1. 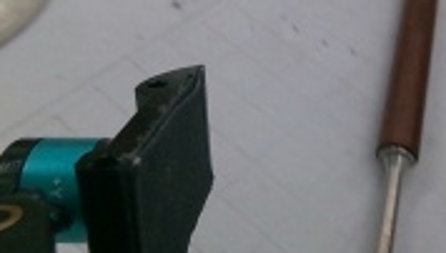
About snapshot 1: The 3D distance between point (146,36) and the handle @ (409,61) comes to 121 millimeters.
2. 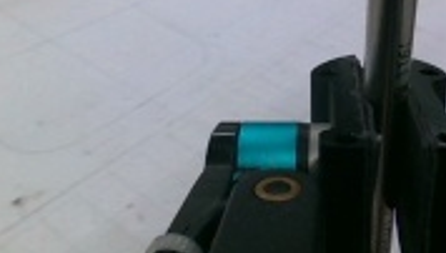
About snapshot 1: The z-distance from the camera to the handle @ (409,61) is 229 millimeters.
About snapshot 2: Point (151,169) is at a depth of 300 millimeters.
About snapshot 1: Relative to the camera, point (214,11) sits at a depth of 269 millimeters.
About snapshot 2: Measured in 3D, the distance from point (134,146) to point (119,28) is 128 millimeters.
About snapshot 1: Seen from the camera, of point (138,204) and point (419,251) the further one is point (419,251).
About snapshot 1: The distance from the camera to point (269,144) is 223 millimeters.
